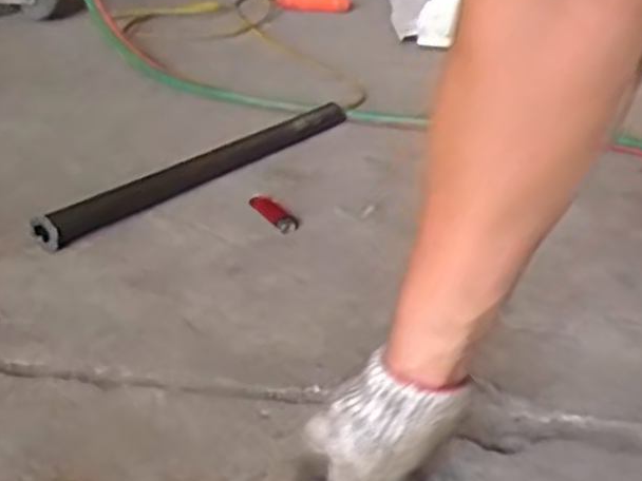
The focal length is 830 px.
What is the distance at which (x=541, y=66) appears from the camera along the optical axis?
349 mm

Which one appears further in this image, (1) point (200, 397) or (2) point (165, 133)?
(2) point (165, 133)

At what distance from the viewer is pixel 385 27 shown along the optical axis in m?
1.670

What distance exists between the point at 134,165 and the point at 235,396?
45.7 cm

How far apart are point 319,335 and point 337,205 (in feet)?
0.826

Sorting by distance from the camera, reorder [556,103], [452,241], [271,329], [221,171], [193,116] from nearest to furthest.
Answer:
[556,103] < [452,241] < [271,329] < [221,171] < [193,116]

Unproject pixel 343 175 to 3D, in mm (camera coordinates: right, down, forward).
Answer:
(29, -81, 1038)

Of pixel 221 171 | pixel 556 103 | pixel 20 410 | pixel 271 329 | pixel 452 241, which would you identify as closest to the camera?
pixel 556 103

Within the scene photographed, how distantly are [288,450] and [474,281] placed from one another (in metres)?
0.273

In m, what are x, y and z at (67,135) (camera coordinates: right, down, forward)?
(-0.334, -0.138, 1.115)

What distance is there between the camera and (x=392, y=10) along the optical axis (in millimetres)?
1775

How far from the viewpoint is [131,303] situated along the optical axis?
803mm

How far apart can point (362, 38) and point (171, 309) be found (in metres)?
0.977

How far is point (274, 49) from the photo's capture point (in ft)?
5.124

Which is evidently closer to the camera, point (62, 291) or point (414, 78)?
point (62, 291)

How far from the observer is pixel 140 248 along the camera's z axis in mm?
889

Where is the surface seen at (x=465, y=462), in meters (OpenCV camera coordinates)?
(0.110, 0.170, 0.626)

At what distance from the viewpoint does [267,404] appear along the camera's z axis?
2.225 ft

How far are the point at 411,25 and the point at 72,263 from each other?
98.4 centimetres

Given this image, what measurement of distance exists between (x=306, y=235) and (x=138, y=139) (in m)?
0.304

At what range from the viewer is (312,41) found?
1600mm

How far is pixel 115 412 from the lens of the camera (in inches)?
26.23

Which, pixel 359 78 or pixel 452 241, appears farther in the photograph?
pixel 359 78
